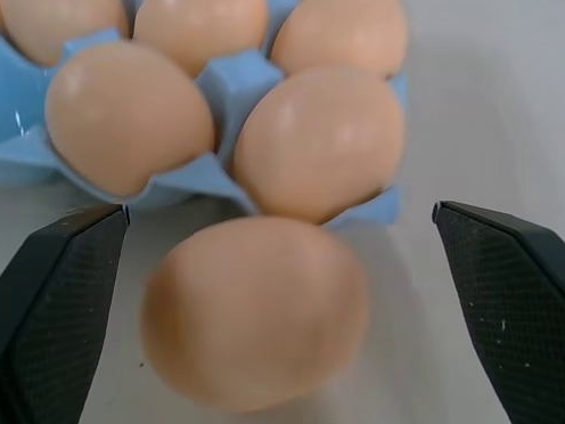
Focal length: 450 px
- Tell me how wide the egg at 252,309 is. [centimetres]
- 4.4cm
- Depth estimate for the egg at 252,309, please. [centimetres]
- 8.2cm
